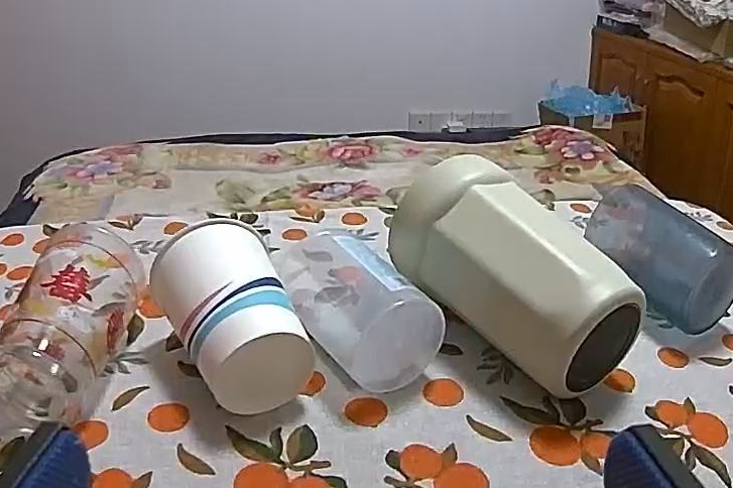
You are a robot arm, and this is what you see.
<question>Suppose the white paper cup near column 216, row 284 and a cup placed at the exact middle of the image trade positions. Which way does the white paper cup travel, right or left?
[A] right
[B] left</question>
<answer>A</answer>
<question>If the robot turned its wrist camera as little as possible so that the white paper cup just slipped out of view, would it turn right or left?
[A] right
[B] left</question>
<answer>A</answer>
